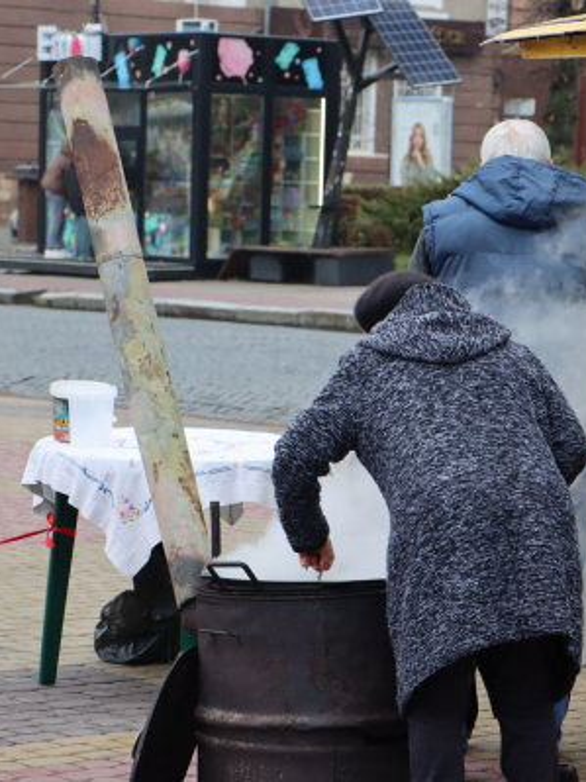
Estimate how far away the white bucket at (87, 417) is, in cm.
1040.3
